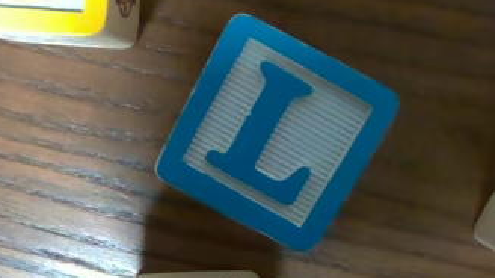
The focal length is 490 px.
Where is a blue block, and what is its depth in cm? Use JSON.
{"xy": [284, 121], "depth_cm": 7.8}
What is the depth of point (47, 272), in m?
0.118
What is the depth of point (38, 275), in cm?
11.8
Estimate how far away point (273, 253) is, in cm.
11.2
